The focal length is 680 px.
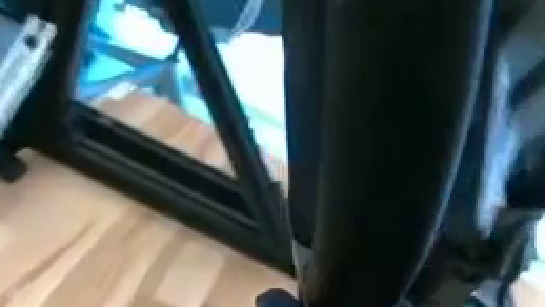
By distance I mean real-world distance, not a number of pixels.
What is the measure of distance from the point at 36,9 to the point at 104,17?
0.049 m

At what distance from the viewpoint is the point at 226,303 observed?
48.7cm

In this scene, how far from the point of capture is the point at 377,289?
0.076m

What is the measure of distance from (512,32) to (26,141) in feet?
1.416

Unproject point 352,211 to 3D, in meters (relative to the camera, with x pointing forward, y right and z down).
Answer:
(0.071, 0.008, 0.006)

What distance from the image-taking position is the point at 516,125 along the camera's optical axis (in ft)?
0.771

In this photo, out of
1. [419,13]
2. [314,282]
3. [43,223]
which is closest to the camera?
[419,13]

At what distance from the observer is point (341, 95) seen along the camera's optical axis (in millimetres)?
65

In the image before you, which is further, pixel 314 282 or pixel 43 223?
pixel 43 223

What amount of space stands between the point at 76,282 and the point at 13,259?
43 millimetres

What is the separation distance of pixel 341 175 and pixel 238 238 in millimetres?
482

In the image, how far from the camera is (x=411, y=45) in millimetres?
61

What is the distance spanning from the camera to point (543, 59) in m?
0.233

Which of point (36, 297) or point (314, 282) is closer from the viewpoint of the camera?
point (314, 282)

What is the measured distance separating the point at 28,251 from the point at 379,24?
43.9cm

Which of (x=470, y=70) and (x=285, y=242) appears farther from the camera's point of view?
(x=285, y=242)

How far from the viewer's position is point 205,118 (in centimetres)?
71.9

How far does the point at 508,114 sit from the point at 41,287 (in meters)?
0.324

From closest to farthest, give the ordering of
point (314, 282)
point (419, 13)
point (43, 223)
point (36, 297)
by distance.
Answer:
point (419, 13), point (314, 282), point (36, 297), point (43, 223)

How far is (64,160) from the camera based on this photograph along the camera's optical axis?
0.551 m

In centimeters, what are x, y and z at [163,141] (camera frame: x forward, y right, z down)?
(64.4, -10.3, -1.0)

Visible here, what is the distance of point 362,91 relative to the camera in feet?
0.209

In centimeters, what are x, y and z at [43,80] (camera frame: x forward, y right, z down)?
(52.6, -17.5, -5.5)
